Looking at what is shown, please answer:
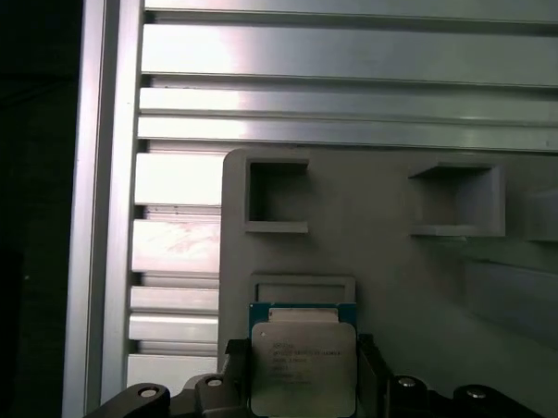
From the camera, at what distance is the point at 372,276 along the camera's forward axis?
0.689 feet

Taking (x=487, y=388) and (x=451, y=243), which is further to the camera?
(x=451, y=243)

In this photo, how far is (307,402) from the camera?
147 millimetres

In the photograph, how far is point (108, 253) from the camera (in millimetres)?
219

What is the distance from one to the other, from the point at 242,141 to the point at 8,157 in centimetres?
114.9

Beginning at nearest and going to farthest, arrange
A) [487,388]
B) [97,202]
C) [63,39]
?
[487,388]
[97,202]
[63,39]

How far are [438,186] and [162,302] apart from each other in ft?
0.576

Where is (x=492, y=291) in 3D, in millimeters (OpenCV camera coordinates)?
(110, 42, 186)

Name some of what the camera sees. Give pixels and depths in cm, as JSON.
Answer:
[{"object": "slatted metal counter", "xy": [356, 77], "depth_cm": 22.2}, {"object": "cpu", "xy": [303, 355], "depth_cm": 14.9}, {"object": "grey plastic fixture", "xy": [403, 272], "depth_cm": 21.0}]

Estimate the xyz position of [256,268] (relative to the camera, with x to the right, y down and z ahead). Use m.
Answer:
(-0.013, 0.034, 0.210)

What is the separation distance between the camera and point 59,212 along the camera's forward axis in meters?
1.058

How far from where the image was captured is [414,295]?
0.209 m

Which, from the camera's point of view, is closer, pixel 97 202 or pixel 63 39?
pixel 97 202

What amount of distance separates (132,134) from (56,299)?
1036 mm

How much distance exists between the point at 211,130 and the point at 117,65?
71 mm

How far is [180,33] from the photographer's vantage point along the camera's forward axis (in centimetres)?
22.4

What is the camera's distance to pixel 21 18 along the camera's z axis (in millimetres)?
1071

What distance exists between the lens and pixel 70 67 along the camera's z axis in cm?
106.5
